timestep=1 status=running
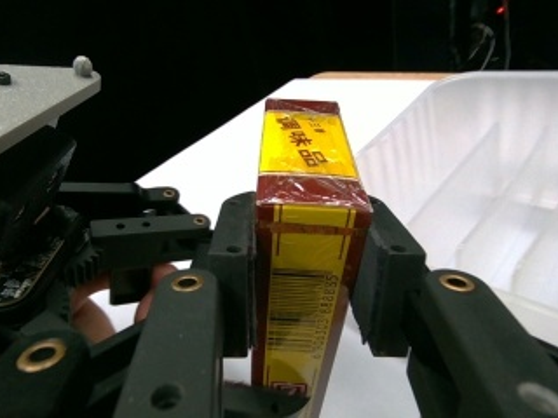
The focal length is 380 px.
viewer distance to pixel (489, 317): 6.2 centimetres
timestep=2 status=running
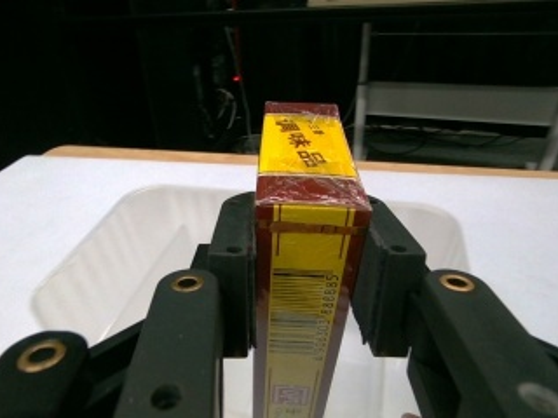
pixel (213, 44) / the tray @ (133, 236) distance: 189.1 centimetres
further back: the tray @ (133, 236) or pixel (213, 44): Pixel (213, 44)
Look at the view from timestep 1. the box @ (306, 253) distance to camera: 8.9 centimetres
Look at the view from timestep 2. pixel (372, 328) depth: 8.4 centimetres
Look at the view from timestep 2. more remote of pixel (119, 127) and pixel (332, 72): Pixel (332, 72)
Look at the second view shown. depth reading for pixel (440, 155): 191.9 centimetres
